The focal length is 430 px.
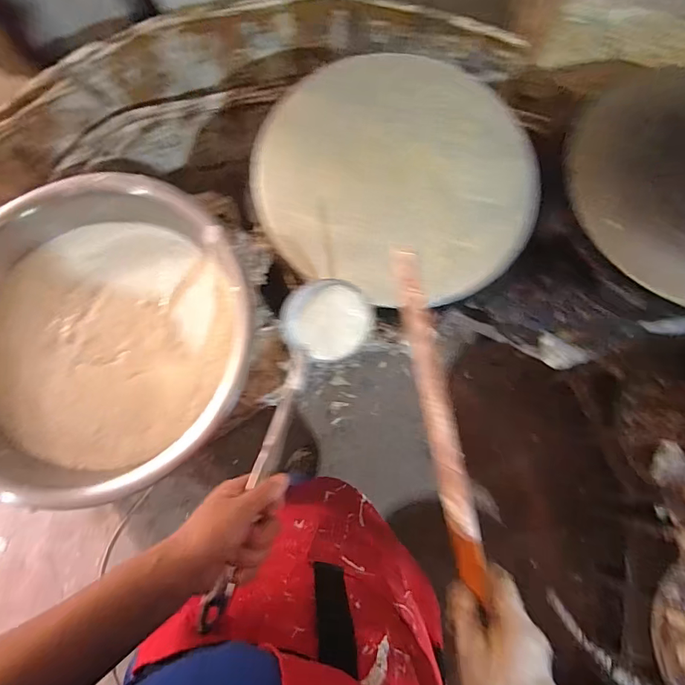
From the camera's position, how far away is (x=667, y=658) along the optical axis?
895 mm

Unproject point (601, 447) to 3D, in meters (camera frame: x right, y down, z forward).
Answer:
(0.759, 0.309, 1.271)

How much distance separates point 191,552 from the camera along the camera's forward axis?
33.9cm

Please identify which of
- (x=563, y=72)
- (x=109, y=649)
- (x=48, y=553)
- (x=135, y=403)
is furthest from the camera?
(x=48, y=553)

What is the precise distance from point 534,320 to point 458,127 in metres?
0.424

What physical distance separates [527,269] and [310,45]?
0.621 metres

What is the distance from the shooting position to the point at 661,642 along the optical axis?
0.918 meters

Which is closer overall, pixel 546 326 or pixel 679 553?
pixel 546 326

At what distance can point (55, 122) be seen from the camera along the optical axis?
0.796 m

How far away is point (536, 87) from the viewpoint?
864 mm

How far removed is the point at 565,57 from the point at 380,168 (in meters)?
0.484

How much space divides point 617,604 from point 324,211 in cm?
136.0

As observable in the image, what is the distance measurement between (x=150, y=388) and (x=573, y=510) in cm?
132.9

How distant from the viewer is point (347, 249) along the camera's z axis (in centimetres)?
58.5

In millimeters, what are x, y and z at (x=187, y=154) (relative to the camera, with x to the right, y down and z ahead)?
(-355, -430, 994)

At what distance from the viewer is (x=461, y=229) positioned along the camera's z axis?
593 mm

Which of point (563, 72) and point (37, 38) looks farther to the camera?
point (37, 38)

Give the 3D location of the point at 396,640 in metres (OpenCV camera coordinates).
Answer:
(0.051, 0.280, 0.407)

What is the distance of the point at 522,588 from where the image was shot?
1.302 meters

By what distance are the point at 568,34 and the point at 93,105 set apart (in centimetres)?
87.7

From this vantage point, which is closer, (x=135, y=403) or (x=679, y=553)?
(x=135, y=403)

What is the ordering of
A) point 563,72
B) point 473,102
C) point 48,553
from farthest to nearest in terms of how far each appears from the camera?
1. point 48,553
2. point 563,72
3. point 473,102

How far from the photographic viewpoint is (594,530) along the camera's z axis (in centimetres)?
131.2
